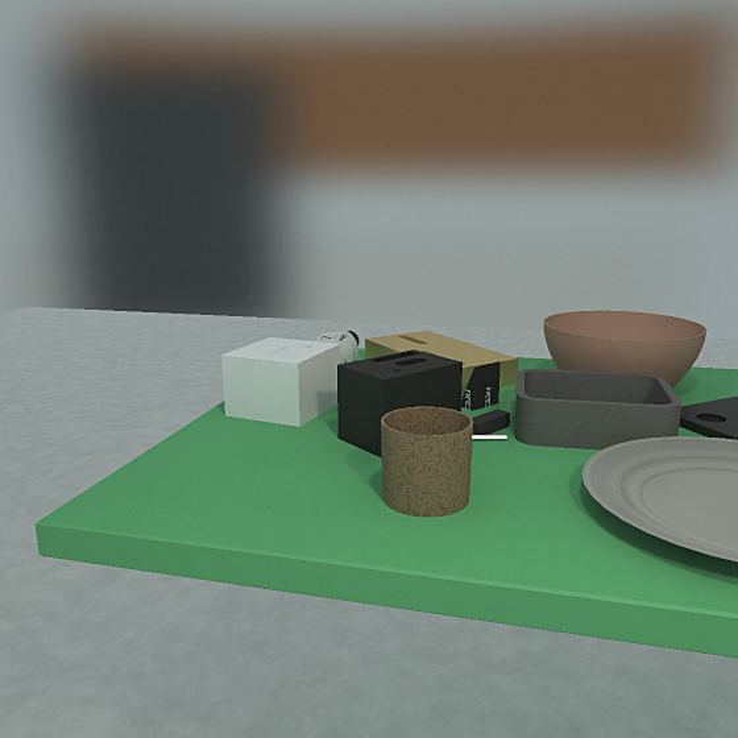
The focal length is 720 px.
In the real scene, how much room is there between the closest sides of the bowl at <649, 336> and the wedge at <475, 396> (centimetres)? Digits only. 7.4
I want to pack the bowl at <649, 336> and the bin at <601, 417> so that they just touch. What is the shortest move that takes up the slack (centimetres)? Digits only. 0.9
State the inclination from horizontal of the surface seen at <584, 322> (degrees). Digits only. 79
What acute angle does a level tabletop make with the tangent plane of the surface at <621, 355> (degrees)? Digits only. 77
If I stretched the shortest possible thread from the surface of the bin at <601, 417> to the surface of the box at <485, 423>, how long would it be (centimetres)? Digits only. 0.5
